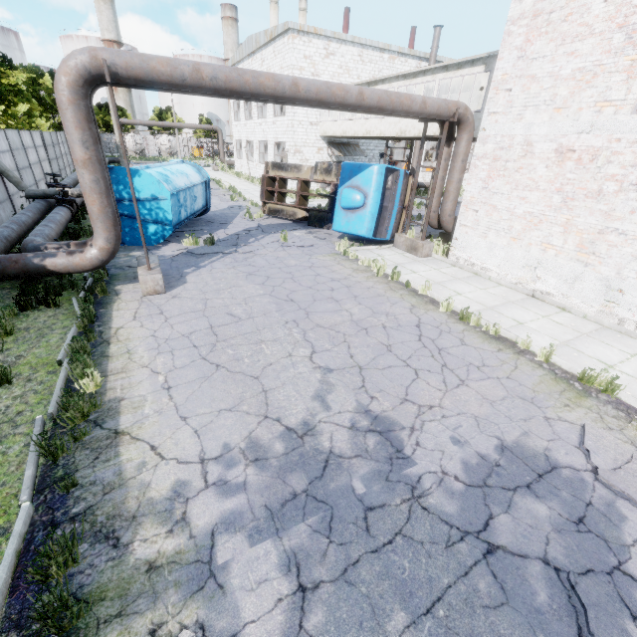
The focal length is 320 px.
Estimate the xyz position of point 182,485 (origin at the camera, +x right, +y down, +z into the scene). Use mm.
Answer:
(-1713, 2102, 4016)

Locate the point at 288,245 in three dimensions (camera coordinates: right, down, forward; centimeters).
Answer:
(-128, -308, 1340)

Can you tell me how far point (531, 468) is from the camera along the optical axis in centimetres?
448

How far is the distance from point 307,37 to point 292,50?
4.89ft

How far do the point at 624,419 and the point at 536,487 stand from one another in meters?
2.64

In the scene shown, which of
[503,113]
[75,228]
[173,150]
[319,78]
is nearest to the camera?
[503,113]

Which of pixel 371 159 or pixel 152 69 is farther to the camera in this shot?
pixel 371 159

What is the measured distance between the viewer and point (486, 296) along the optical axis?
976cm

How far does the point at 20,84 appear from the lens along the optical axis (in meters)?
20.2

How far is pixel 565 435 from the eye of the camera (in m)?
5.04

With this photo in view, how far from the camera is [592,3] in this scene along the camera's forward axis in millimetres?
7609

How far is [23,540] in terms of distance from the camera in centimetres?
337

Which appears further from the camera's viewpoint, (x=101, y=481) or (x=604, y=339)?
(x=604, y=339)

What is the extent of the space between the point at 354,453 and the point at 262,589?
6.34ft

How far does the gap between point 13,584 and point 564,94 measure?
13.8m

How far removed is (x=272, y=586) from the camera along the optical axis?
3.14m

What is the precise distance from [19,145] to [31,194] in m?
8.73

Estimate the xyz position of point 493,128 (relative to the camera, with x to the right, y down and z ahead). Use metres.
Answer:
(5.60, -6.08, 10.21)

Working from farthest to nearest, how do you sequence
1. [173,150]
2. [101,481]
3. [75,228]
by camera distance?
[173,150] → [75,228] → [101,481]

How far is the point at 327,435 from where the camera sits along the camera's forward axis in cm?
481

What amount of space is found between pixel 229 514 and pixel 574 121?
11.7 m

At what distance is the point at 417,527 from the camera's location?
3.71 meters

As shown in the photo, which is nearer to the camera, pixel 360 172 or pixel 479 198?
pixel 479 198
